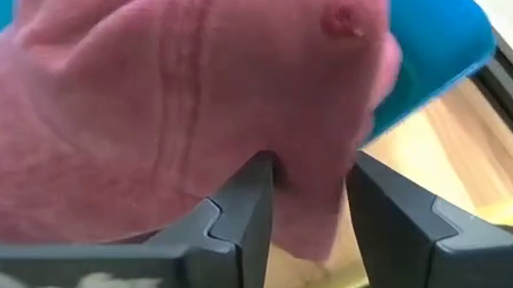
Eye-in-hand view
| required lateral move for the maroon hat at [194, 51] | left |
